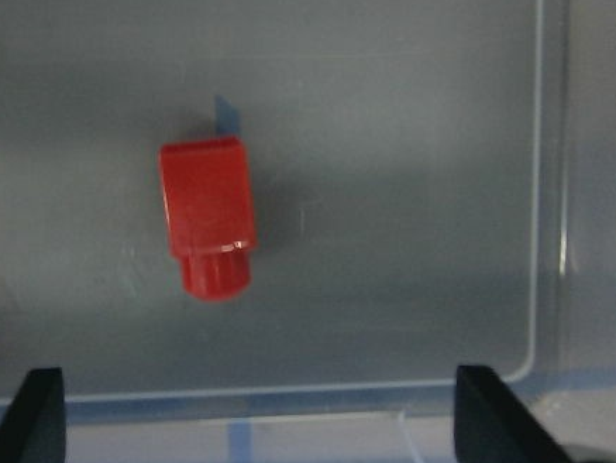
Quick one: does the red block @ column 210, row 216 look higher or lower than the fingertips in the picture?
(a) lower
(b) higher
b
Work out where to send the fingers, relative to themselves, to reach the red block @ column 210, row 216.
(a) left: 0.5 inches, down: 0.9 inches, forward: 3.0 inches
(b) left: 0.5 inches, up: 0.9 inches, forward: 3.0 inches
b
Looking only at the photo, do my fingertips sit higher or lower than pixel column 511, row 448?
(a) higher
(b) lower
a
